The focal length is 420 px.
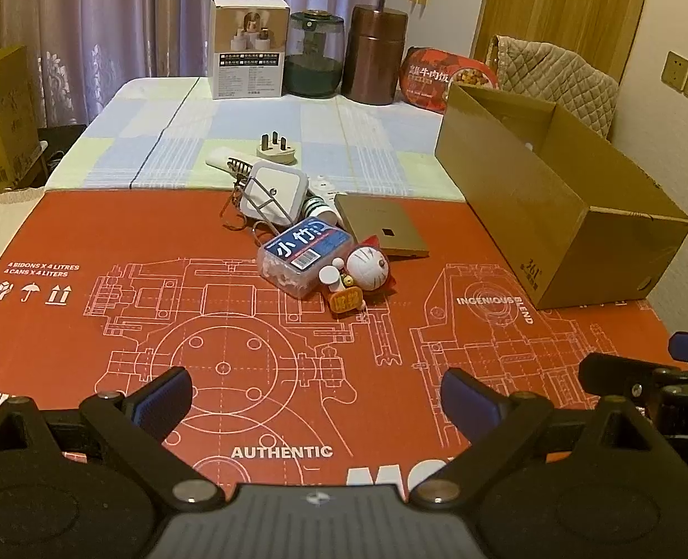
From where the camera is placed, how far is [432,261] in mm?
454

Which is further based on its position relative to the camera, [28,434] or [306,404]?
[306,404]

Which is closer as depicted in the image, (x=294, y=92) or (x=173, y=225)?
(x=173, y=225)

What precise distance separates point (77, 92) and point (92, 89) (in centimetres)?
8.3

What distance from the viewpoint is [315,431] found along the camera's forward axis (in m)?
0.29

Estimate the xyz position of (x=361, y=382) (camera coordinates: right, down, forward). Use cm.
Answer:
(1.4, 8.2, 32.6)

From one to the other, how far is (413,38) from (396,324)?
1139 millimetres

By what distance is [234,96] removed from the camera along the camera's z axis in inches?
28.22

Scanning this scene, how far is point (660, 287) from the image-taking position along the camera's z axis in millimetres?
870

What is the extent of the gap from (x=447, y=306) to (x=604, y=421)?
333 millimetres

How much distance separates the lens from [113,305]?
0.34 metres

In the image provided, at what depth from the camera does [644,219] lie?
1.157 ft

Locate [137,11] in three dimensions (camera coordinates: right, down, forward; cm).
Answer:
(-80.1, -106.4, 125.1)

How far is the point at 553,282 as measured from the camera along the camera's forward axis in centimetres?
39.2

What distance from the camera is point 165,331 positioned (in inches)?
12.96

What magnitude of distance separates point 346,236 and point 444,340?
0.457ft

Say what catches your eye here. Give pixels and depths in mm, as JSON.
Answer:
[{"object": "orange tag", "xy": [348, 301], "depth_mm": 367}, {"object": "red blueprint-printed mat", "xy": [161, 318], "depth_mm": 339}, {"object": "white three-pin plug", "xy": [276, 149], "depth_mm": 550}, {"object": "round white-and-red cat figurine", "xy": [367, 271], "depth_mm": 368}, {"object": "white square charger", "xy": [271, 194], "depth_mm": 440}, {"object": "blue label", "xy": [306, 254], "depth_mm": 382}]

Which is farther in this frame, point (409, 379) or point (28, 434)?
point (409, 379)
